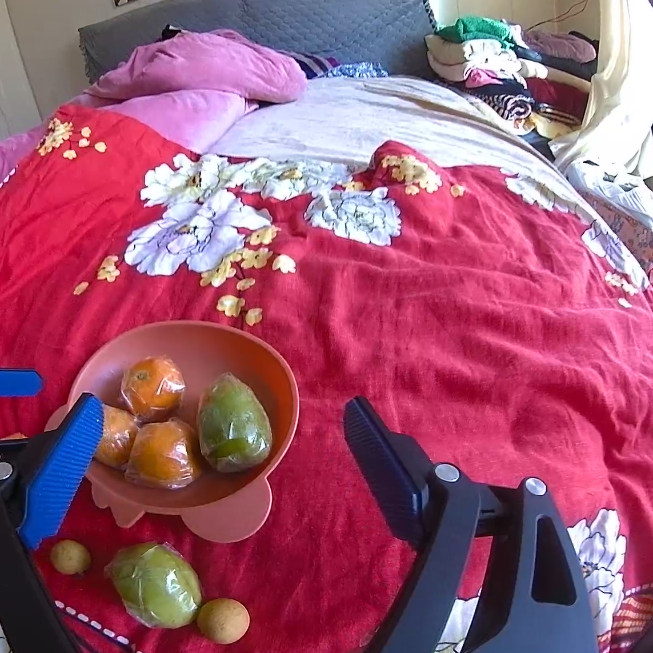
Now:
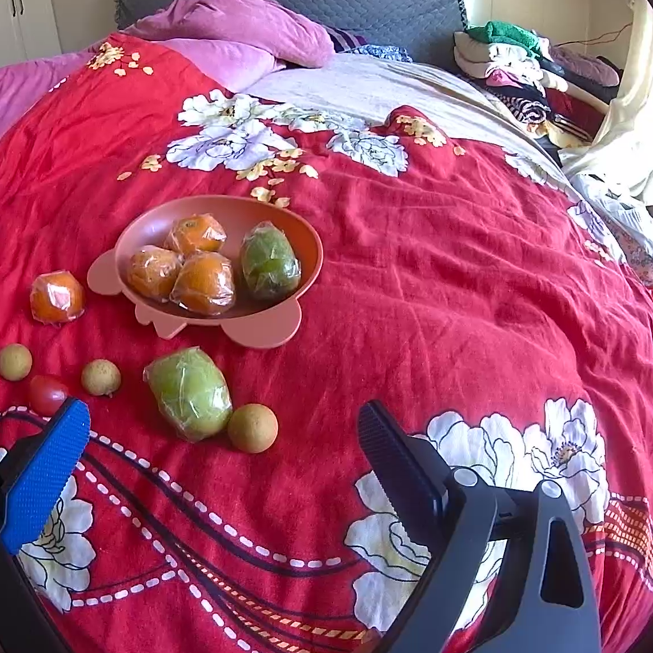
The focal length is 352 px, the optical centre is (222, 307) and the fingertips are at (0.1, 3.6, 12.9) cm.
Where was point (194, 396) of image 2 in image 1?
[154, 605]
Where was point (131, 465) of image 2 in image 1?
[111, 642]
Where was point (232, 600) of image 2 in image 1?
out of view
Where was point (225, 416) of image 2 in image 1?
[192, 614]
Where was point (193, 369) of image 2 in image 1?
[150, 580]
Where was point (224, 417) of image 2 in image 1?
[190, 615]
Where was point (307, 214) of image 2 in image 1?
[283, 331]
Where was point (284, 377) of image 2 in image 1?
[256, 566]
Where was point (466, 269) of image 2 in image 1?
[479, 381]
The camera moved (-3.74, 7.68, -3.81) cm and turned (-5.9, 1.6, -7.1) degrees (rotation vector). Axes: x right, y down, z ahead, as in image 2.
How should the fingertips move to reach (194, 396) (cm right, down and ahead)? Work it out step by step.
In image 1: (154, 605)
Lens distortion: too large to triangulate
Depth ≈ 16.6 cm
Right of the camera = (x − centre x) × depth / focal length = (194 − 222) × 16.6 / 352 = -1.3 cm
Down from the camera = (y − centre y) × depth / focal length = (396 − 307) × 16.6 / 352 = 4.2 cm
Offset = (right, down, depth) − fingertips = (-1.3, 4.2, 16.6) − (0.1, 3.6, 12.9) = (-1.4, 0.6, 3.7) cm
If I closed now, would that point be between the fingertips? no
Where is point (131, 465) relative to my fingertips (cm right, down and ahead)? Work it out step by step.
In image 1: (111, 642)
Lens distortion: too large to triangulate
Depth ≈ 16.8 cm
Right of the camera ≈ -4.8 cm
Down from the camera ≈ 8.4 cm
Offset = (right, down, depth) − fingertips = (-4.8, 8.4, 16.8) − (0.1, 3.6, 12.9) = (-4.9, 4.8, 3.9) cm
If I closed now, would that point be between the fingertips? no
